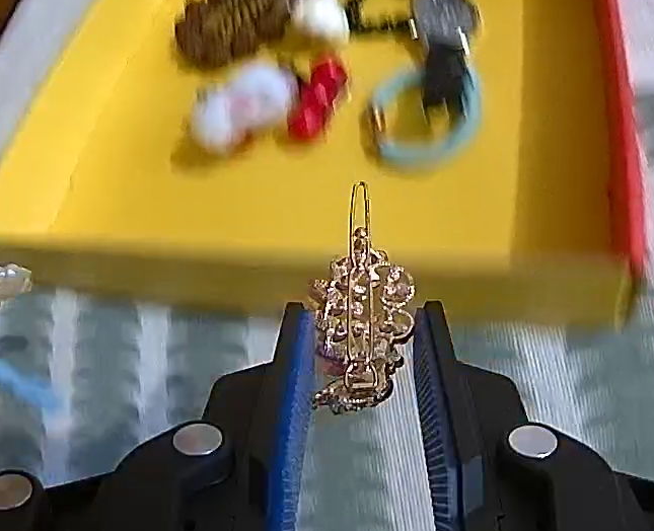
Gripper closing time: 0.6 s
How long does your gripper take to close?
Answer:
The gripper takes 0.6 seconds to close.
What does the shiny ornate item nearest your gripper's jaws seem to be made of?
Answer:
Gold-coloured metal
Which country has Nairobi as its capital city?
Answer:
Nairobi is the capital of Kenya.
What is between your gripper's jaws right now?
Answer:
An ornate gold-coloured hair clip is between the jaws.
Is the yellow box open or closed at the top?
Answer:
Open
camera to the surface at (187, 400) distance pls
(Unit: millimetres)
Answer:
about 305 mm
